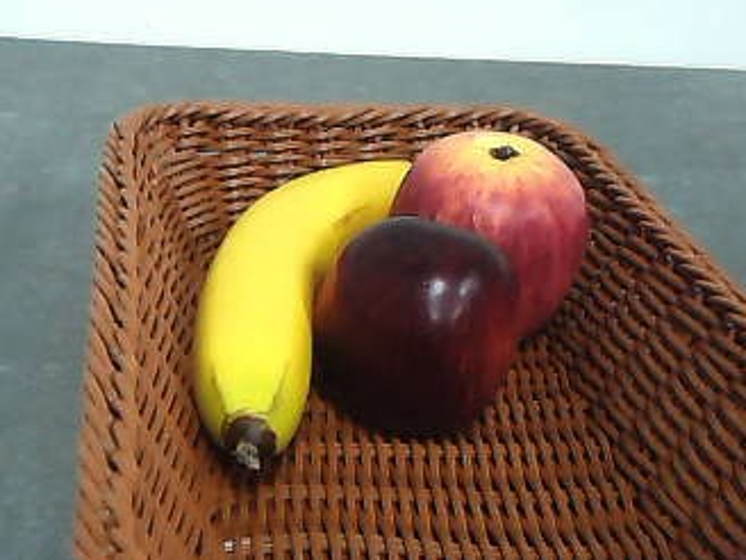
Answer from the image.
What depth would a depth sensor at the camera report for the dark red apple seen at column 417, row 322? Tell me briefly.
30.0 cm.
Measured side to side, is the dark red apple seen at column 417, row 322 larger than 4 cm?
Yes
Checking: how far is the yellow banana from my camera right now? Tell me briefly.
Close to 30.8 cm.
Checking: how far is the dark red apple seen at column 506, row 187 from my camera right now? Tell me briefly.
The depth is 34.1 cm.
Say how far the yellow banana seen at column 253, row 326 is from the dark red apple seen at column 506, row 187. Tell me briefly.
That's roughly 10.2 cm.
